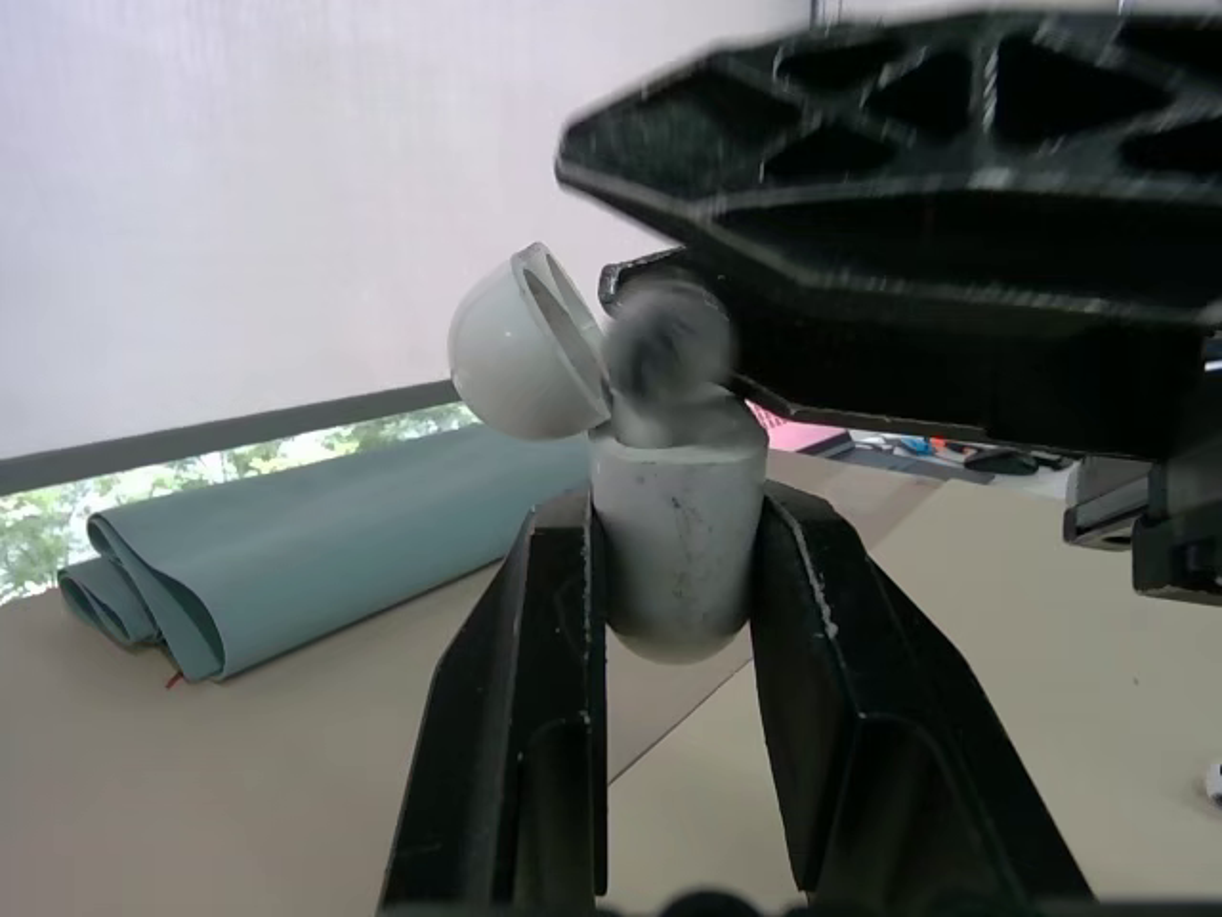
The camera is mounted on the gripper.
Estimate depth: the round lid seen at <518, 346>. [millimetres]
It's 74 mm away.

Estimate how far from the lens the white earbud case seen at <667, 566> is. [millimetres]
80 mm or so.

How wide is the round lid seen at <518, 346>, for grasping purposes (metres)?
Maybe 0.017 m.

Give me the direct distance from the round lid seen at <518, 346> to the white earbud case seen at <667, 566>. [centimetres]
Just about 2.8 cm.

